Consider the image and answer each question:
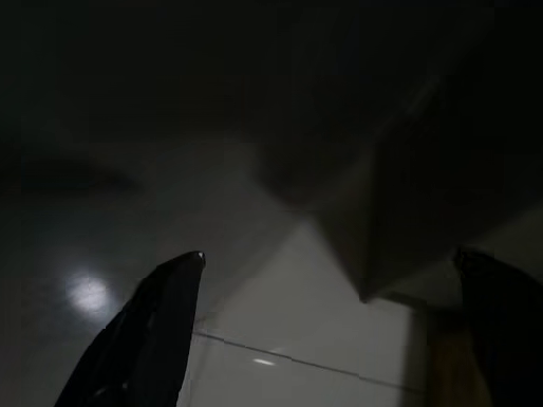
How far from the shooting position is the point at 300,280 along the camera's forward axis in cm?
89.2

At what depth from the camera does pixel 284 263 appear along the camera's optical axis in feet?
2.925

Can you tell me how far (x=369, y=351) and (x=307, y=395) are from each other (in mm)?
153

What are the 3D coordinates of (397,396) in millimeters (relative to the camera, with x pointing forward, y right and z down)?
(906, 267, 409)

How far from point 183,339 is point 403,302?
88.4 cm

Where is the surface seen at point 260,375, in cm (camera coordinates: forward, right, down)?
(86.5, -2.1, 34.2)

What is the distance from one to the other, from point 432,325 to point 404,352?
0.083 metres

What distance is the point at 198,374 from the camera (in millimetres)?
836

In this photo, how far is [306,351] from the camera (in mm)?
879

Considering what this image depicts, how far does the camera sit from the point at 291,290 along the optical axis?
0.879 meters

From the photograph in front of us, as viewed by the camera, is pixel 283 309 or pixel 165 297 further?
pixel 283 309

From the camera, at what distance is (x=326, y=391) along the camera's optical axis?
0.880m

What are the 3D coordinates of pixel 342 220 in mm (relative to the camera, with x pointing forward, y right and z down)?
(944, 158, 37)

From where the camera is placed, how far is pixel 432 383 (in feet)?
2.723

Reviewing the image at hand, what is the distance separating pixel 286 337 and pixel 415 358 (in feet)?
0.910

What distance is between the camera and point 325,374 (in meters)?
0.898

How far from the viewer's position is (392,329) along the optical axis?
2.956 ft

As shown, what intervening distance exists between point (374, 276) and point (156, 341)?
805 millimetres

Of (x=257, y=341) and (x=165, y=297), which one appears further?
(x=257, y=341)

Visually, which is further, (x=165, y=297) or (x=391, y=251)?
(x=391, y=251)

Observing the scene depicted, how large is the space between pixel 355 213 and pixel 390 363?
320 millimetres
